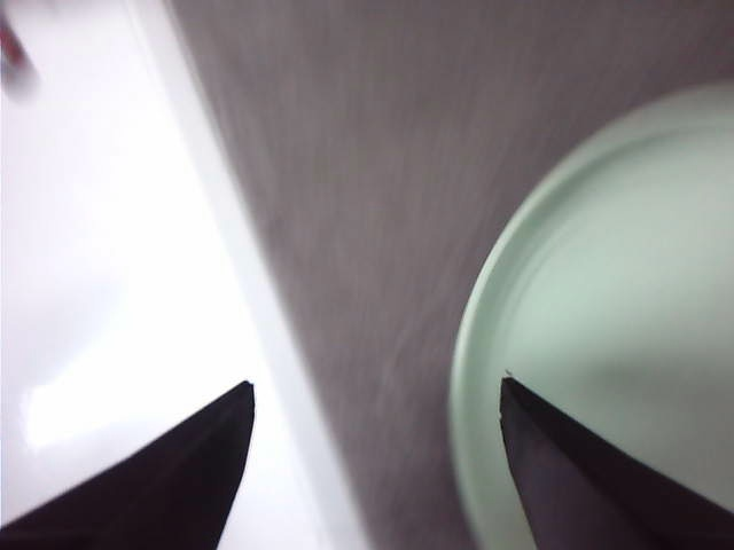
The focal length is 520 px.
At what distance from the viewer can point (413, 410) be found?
22.4 centimetres

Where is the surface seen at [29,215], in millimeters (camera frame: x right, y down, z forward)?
(-167, -28, 251)

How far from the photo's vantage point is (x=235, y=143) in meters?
0.24

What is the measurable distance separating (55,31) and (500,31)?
213 millimetres

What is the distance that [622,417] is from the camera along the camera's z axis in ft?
0.69

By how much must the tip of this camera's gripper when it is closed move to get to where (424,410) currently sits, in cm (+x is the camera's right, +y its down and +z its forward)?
(2.0, 3.0, 10.0)

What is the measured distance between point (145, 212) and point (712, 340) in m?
0.25

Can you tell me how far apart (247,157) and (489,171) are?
4.35 inches

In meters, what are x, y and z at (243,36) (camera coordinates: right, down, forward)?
(-0.062, -0.111, 0.243)

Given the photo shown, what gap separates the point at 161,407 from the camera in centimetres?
23.7

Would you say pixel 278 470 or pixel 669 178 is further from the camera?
pixel 278 470

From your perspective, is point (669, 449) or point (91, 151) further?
point (91, 151)

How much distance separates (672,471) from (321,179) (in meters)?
0.19

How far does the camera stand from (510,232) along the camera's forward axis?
201 millimetres

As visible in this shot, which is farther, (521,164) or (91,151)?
(91,151)

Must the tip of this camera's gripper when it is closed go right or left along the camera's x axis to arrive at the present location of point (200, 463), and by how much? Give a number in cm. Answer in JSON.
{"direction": "left", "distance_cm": 3.2}

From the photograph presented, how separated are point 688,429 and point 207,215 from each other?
226 millimetres

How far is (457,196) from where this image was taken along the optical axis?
0.23 m

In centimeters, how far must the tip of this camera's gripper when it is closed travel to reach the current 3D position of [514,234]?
10.4

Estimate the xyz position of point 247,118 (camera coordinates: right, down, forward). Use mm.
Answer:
(-60, -72, 241)

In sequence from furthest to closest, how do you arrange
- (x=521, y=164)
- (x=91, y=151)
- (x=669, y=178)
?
(x=91, y=151) > (x=521, y=164) > (x=669, y=178)

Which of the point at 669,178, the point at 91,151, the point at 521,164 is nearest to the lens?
the point at 669,178

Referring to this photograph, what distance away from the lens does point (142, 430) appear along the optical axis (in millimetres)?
237

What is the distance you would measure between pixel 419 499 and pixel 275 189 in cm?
15.1

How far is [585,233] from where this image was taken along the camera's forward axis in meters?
0.21

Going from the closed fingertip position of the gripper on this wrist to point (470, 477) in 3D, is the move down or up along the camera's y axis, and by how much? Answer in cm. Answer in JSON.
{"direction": "down", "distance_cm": 5.0}

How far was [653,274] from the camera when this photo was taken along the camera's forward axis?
0.21 meters
